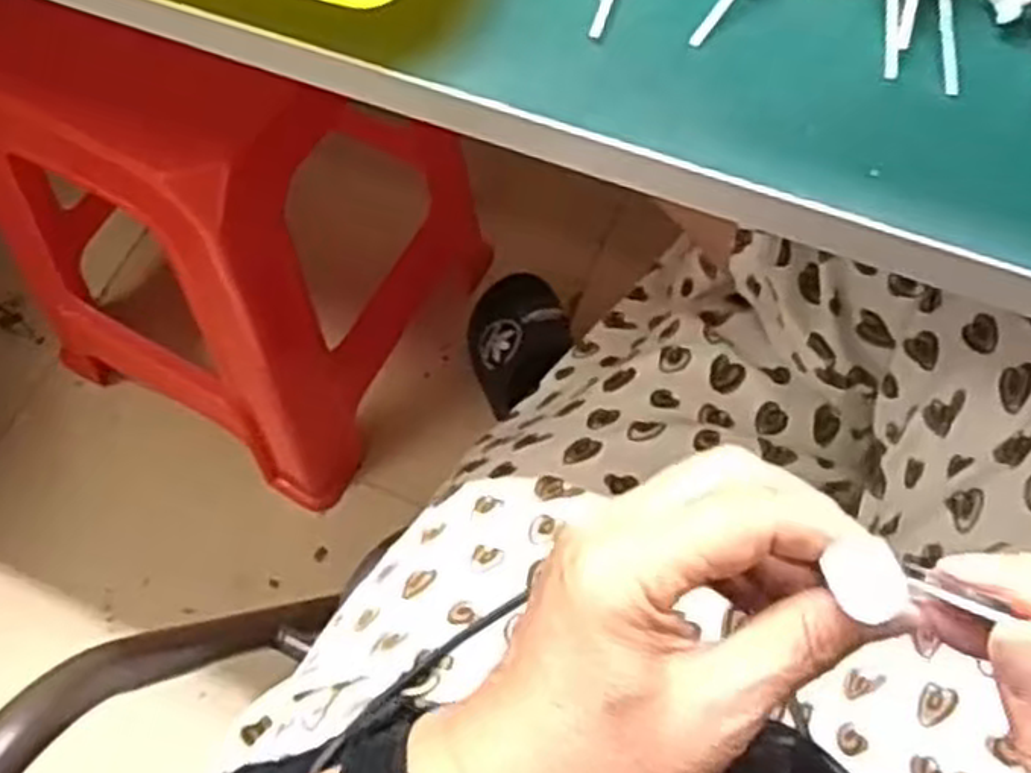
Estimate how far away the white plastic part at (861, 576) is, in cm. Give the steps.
Opposite edges: (842, 539), (894, 629)
Real span ≈ 2.6 cm
Span in pixels = sqrt((894 - 842)^2 + (629 - 539)^2) = 104 px
Focal length ≈ 1020 px
Distance = focal length * real span / span in pixels = 1020 * 2.6 / 104 = 25.5 cm
